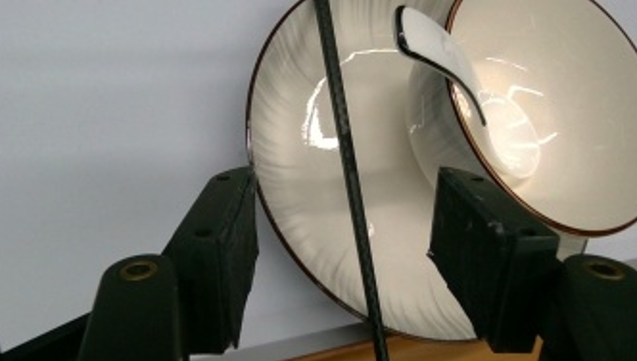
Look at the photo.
Input: the camera and the chopstick at (348, 183) less than 80 millimeters apart? Return a boolean.
Output: False
Input: How far is the plate at (296, 171) from the point at (183, 116)?
Output: 58 millimeters
Input: Can you see whether the plate at (296, 171) or the point at (359, 73) is farther from the camera?
Output: The point at (359, 73)
Input: depth from camera for the bowl at (572, 114)
Output: 200 millimeters
